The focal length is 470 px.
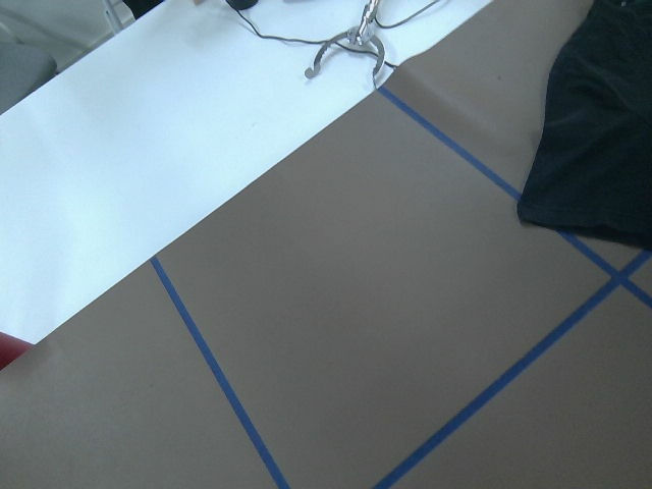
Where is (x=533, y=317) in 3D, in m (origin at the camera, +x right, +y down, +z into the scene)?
(0.216, 0.073, 0.495)

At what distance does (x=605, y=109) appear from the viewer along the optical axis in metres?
0.57

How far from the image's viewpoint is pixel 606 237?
515 millimetres

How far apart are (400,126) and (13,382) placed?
61.1cm

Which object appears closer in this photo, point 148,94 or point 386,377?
point 386,377

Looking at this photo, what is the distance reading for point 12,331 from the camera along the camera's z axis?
2.531 feet

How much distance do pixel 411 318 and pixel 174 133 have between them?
0.61m

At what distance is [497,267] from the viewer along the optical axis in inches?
20.80

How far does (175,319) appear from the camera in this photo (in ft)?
1.95

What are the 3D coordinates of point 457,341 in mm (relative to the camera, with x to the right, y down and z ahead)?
(139, 100, 502)

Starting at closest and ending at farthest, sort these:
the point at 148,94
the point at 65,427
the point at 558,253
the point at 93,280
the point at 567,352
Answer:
the point at 567,352 < the point at 558,253 < the point at 65,427 < the point at 93,280 < the point at 148,94

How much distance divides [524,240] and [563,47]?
29.7 cm

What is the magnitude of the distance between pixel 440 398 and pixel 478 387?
0.04 metres

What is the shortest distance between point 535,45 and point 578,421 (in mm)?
499

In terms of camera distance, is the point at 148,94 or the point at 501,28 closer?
the point at 501,28

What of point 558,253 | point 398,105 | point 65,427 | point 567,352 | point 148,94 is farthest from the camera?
point 148,94

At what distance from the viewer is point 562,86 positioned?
0.61m

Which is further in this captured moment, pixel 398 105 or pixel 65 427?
pixel 398 105

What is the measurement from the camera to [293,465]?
484mm

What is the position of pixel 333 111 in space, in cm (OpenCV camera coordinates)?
(1.3, -23.8, 83.2)

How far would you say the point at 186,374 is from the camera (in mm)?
558

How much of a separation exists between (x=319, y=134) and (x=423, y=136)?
0.483 feet

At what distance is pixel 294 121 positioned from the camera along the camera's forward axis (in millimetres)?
843
